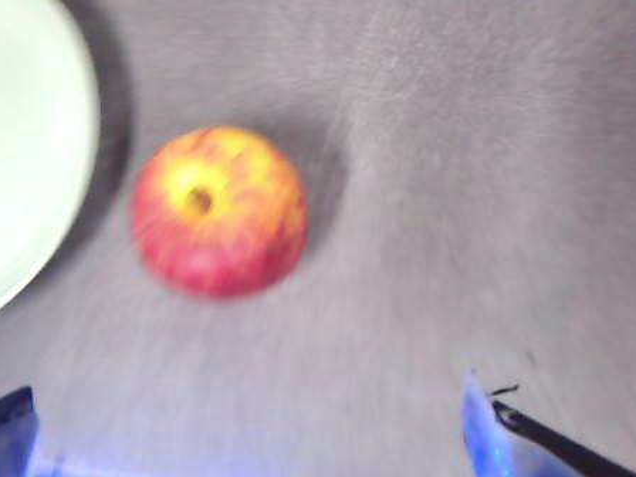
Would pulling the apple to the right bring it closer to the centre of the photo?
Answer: yes
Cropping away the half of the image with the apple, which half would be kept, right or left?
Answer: right
